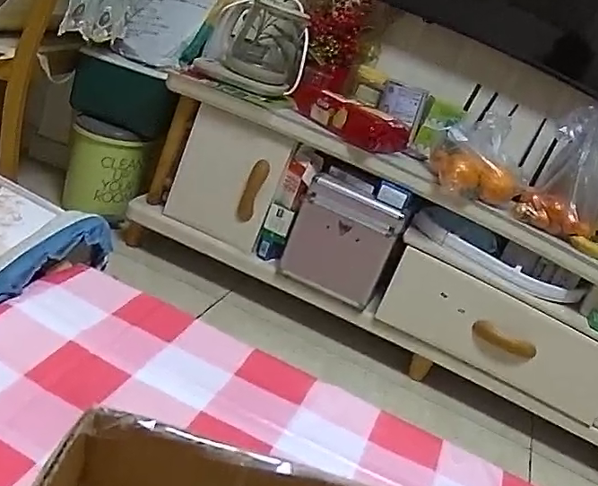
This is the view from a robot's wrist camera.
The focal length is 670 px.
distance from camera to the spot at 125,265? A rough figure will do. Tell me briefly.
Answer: Approximately 1.4 m.
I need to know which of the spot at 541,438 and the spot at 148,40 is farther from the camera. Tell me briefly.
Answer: the spot at 148,40
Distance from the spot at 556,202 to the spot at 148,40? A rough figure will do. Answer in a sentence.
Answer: The distance is about 1.0 m.
